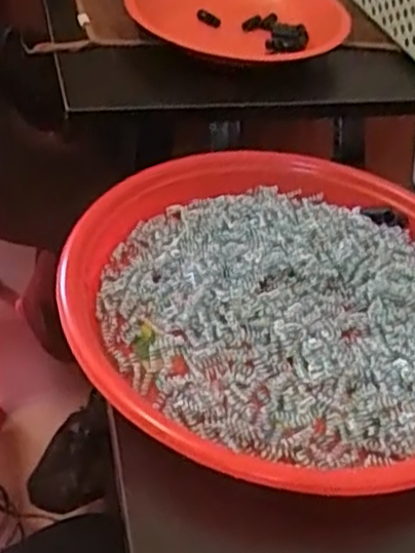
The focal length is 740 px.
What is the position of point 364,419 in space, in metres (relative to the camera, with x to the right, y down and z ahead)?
(0.073, 0.067, 0.356)

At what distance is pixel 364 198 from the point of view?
1.556 feet

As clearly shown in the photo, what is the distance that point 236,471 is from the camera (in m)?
0.312

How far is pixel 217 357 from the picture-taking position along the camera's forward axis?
0.372 meters

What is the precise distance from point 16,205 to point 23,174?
4.6 cm

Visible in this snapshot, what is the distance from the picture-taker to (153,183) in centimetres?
44.8

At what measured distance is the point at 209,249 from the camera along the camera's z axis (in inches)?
16.56

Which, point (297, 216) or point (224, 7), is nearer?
point (297, 216)

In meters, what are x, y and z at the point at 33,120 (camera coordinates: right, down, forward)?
(-0.207, -0.186, 0.870)

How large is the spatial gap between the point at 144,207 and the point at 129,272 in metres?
0.057

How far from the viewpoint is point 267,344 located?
382mm

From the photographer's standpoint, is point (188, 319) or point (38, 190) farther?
point (38, 190)

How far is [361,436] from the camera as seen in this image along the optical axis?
35.1 centimetres

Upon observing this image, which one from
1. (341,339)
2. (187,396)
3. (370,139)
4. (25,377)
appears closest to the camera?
(187,396)

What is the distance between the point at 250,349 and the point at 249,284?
40 millimetres

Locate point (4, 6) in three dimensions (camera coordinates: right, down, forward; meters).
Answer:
(-0.277, -0.369, 0.990)

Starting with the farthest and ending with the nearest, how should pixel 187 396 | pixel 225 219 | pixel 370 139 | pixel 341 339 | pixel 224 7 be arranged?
pixel 370 139 > pixel 224 7 > pixel 225 219 > pixel 341 339 > pixel 187 396

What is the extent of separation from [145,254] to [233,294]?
0.058 m

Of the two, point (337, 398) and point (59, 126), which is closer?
point (337, 398)

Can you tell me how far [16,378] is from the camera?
1.311 metres

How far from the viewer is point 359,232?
0.443 m

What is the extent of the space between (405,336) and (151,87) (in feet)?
1.249

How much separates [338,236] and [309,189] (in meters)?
0.056
